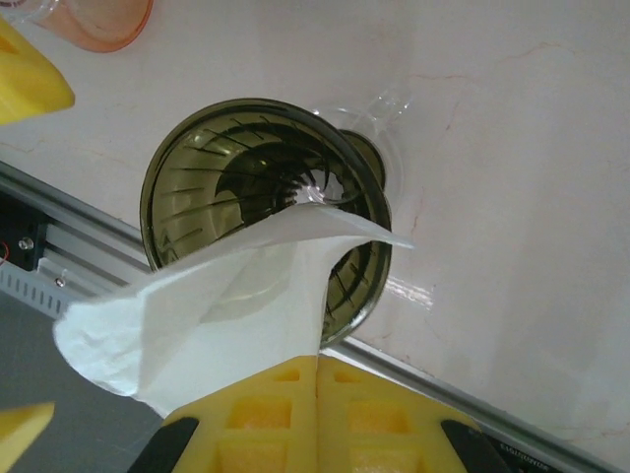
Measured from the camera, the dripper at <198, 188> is 181 millimetres away.
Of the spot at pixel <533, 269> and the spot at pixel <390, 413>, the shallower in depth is the spot at pixel <390, 413>.
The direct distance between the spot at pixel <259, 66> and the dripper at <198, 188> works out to 166 millimetres.
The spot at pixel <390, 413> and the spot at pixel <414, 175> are 249 millimetres apart.
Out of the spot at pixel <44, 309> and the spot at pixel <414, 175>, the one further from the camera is the spot at pixel <44, 309>.
